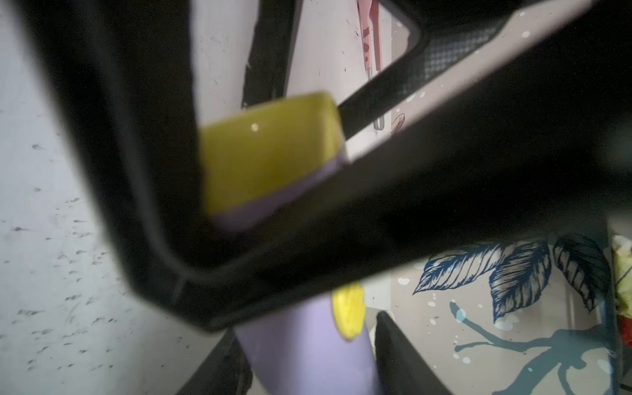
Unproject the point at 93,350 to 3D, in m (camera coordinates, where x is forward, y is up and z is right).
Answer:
(0.122, -0.080, -0.122)

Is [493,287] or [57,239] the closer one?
[57,239]

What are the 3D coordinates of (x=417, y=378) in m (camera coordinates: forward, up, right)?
(0.062, -0.048, 0.029)

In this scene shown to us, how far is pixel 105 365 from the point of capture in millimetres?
126

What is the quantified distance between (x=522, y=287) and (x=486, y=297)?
6.8 cm

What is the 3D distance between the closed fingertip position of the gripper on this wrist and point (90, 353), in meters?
0.130

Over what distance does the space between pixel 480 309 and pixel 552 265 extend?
0.156 metres

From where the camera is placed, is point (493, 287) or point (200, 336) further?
point (493, 287)

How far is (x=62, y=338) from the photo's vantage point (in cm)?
11.3

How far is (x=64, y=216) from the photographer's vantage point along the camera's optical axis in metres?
0.114

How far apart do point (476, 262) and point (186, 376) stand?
57.3 cm

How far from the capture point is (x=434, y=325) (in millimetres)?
536

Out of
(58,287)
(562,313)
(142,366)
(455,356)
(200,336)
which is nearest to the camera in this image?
(58,287)

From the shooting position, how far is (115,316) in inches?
5.12

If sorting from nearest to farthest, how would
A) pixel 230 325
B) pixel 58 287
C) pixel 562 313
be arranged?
pixel 230 325 < pixel 58 287 < pixel 562 313

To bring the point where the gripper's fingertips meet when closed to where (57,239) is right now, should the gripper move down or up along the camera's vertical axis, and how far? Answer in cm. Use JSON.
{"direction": "up", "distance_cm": 3.0}

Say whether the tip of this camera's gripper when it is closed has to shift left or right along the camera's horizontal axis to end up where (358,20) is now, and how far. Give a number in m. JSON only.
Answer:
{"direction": "right", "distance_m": 0.085}

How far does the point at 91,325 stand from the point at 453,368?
2.173 ft

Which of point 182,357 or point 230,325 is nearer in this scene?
point 230,325

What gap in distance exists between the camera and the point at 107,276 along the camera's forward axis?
12.8cm

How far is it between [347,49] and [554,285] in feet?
1.885

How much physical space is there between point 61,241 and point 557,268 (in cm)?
69.0

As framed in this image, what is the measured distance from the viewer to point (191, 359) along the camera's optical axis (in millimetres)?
164

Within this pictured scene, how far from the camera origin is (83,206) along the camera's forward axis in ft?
0.393

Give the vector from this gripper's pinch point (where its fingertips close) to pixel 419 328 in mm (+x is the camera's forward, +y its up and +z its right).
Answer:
(457, -259, 262)

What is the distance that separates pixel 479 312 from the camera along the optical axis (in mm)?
491

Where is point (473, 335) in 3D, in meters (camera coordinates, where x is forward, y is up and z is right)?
(0.494, -0.292, 0.355)
